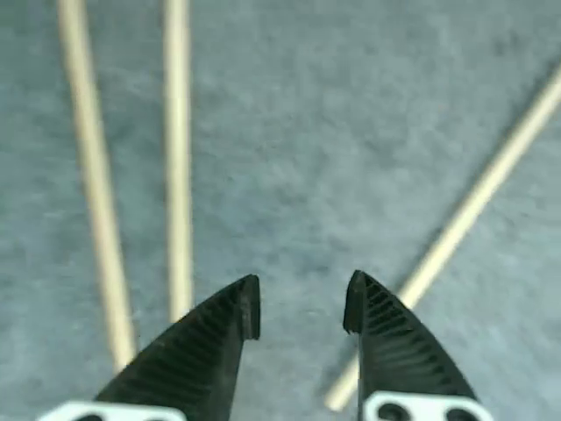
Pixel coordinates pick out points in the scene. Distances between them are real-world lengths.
[request] Calculate the distance from the point at (383, 297) to the point at (314, 360).
[reply] About 44 millimeters.
[request] What's the as-the-crow-flies distance from the point at (394, 159) to the point at (197, 158)?
[reply] About 69 millimeters.
[request] What's the distance from my viewpoint to the point at (314, 360)?
[reply] About 139 millimeters.
[request] From the viewpoint of this shot, is the point at (197, 158) under 50 millimeters away?
[reply] No.
[request] Find the distance between the point at (141, 138) and the camera.
[reply] About 130 millimeters.
[request] If I'm looking through this camera, how far away is the point at (394, 159)?
[reply] About 142 millimeters.
